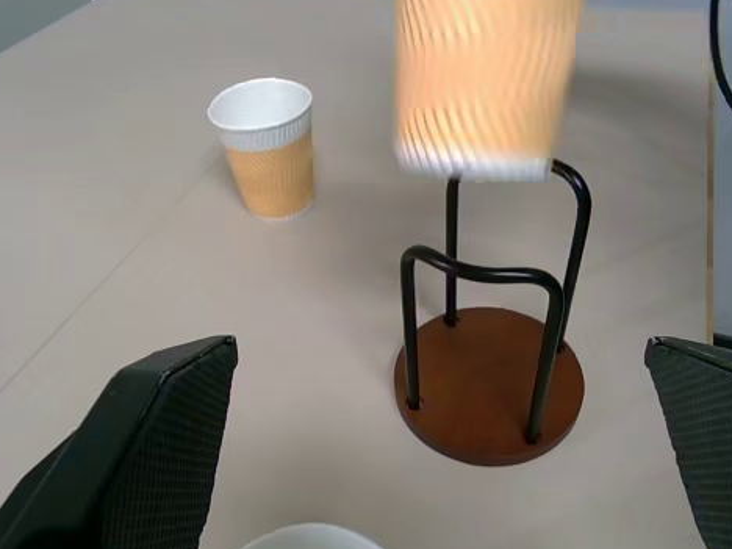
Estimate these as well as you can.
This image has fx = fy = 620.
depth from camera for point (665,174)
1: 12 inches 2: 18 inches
2
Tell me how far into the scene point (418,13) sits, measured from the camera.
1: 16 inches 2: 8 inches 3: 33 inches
2
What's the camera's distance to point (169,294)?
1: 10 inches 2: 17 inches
2
